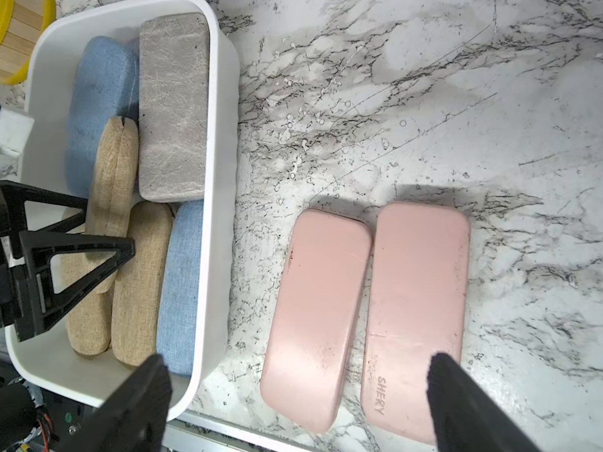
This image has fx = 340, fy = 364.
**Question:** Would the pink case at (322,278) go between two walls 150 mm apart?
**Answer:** Yes.

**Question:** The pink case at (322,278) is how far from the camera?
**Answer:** 290 mm.

